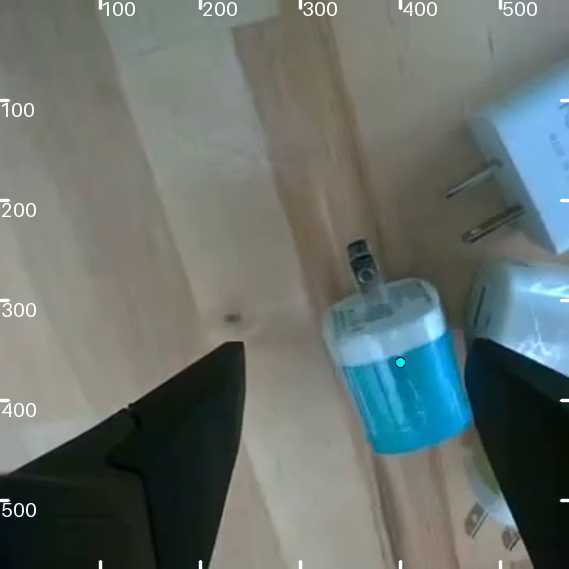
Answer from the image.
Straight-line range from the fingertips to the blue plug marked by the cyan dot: 1.4 cm.
